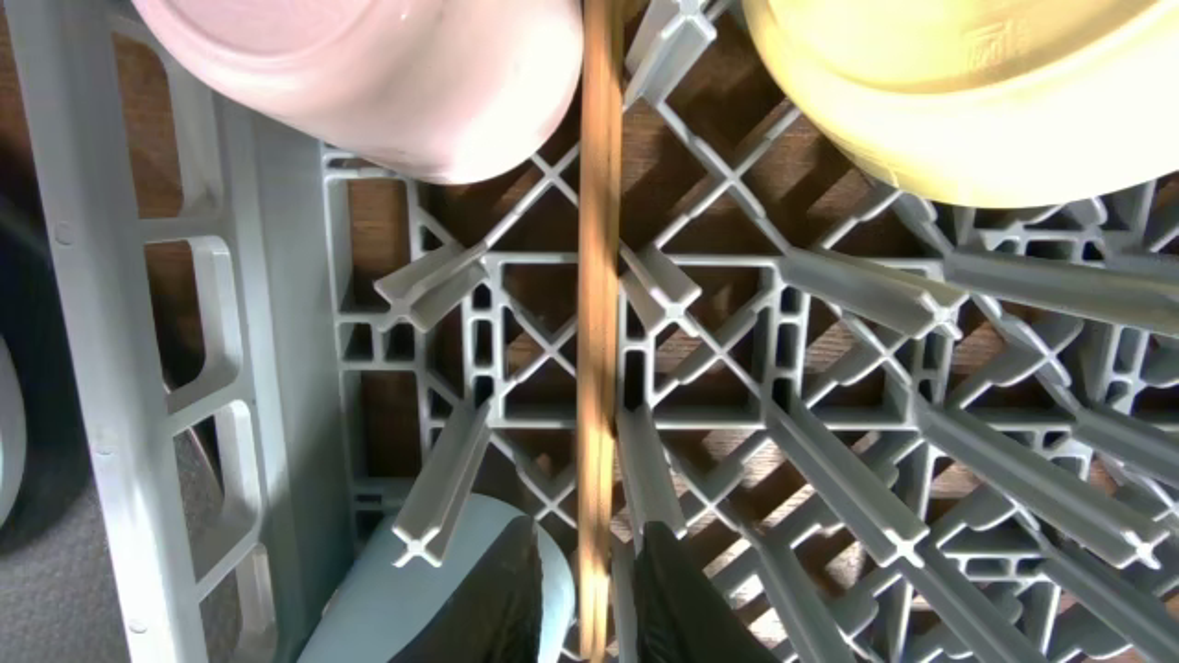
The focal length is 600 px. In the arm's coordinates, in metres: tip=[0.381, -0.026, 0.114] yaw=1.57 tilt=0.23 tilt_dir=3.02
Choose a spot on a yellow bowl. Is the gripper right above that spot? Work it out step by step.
Yellow bowl: at (997, 102)
Spot straight below the gripper: (577, 386)
Gap right in the image ≈ 0.071 m
Gap up in the image ≈ 0.072 m
Image right, in the arm's axes = (cos(yaw), sin(yaw)) = (cos(1.57), sin(1.57)) = (0.001, 1.000)
Image up, in the arm's axes = (-sin(yaw), cos(yaw)) = (-1.000, 0.001)
Move = gap right * image right + gap up * image up = 0.071 * (0.001, 1.000) + 0.072 * (-1.000, 0.001) = (-0.072, 0.071) m
New position = tip + move = (0.381, -0.026) + (-0.072, 0.071) = (0.309, 0.045) m
Length of the move = sqrt((-0.072)^2 + 0.071^2) = 0.101 m
Lined up (within 0.02 m)? 0.101 >= 0.02, so no
